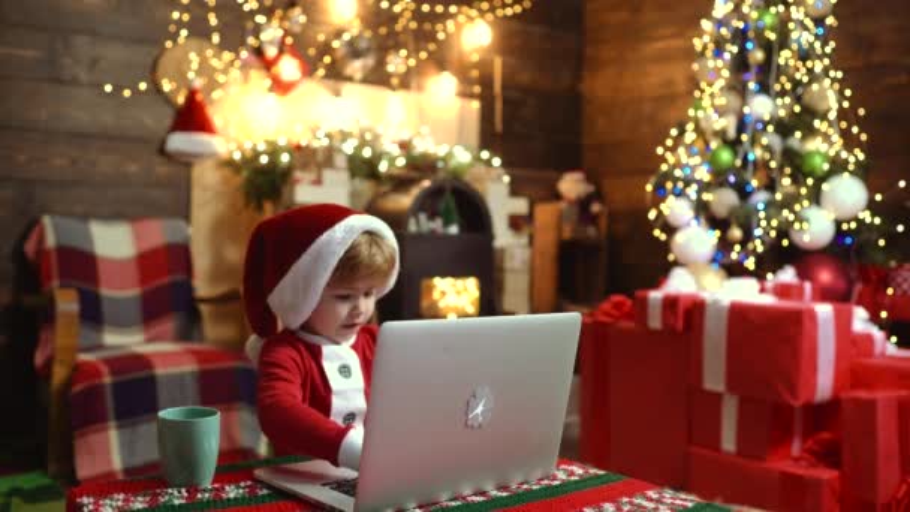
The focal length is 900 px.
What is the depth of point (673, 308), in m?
2.713
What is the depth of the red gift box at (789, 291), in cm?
284.3
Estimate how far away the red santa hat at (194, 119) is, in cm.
345.3
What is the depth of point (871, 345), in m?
2.607
